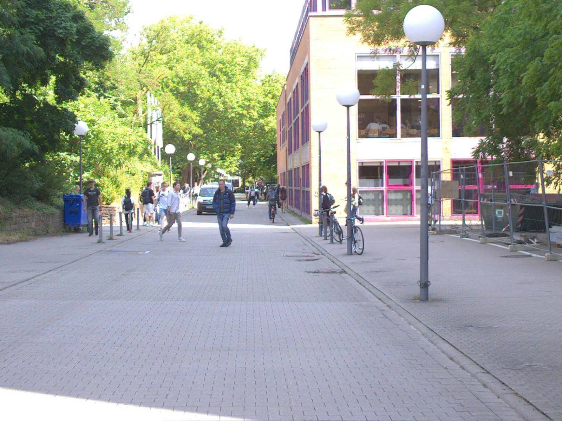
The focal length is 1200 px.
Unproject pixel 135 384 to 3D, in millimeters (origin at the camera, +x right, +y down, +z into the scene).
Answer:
(-1137, 1350, 9371)

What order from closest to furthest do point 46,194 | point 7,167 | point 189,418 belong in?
point 189,418 < point 7,167 < point 46,194

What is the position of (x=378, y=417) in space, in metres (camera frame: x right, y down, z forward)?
(0.65, 1.39, 8.13)

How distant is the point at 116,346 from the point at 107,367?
125cm

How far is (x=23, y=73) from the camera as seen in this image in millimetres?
38433

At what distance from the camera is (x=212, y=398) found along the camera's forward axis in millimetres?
8742

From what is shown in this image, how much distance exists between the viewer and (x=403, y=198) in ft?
175

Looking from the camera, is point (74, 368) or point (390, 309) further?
point (390, 309)

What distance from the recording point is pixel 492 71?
3152cm

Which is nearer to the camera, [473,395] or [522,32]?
[473,395]

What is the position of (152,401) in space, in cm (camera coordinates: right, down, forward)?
(-92, 136, 859)

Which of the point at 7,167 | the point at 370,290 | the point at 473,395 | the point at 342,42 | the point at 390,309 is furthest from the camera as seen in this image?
the point at 342,42

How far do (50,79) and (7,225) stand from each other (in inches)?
308

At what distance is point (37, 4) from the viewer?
36222mm

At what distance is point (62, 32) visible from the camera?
36.4 metres

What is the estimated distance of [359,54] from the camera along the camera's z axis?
52.8 metres

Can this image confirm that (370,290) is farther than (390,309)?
Yes

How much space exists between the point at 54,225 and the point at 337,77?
1714cm

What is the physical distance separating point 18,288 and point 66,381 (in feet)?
29.1

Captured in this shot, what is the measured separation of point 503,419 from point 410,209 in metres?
45.5

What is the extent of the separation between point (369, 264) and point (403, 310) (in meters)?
8.74

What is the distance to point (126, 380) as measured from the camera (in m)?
9.57

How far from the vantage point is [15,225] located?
121 ft
